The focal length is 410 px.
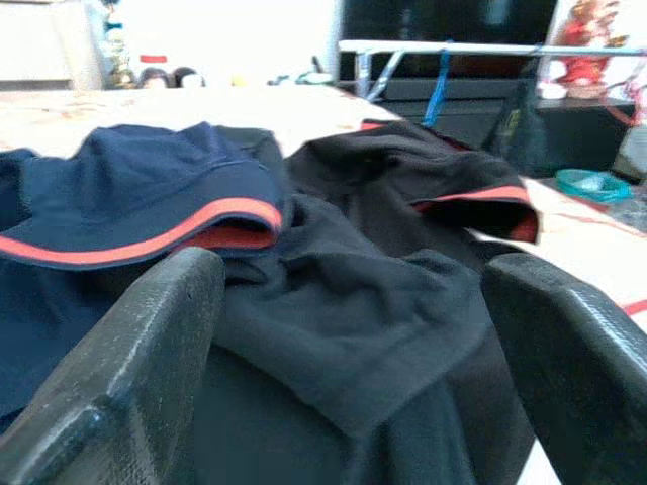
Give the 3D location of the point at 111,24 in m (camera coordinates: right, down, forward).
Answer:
(-0.677, -0.679, 1.284)

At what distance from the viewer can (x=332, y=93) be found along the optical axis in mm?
885

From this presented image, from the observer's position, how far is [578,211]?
0.411 metres

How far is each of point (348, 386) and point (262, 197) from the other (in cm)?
9.2

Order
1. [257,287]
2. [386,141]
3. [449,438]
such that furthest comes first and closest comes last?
1. [386,141]
2. [257,287]
3. [449,438]

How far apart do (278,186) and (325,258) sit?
0.181ft

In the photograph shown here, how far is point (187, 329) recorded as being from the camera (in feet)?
0.245

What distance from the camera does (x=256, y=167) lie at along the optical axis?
21.6 centimetres

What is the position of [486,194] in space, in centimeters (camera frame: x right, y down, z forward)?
(9.8, -2.9, 25.6)

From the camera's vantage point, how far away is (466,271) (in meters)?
0.202

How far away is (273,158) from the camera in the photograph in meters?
0.287

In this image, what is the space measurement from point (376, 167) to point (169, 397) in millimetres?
306

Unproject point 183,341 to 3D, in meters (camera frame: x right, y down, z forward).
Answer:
(-0.025, 0.017, 0.072)

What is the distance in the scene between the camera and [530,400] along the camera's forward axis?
8.0cm

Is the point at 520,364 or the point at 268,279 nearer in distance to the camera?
the point at 520,364

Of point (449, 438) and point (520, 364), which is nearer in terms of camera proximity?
point (520, 364)

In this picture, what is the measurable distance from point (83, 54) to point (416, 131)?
1.066m

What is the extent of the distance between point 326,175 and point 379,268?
0.194 metres

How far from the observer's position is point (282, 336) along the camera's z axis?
162mm

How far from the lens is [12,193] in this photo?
0.235m

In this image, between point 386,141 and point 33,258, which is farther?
point 386,141

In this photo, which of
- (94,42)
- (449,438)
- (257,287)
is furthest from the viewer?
(94,42)

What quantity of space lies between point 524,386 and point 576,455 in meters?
0.016
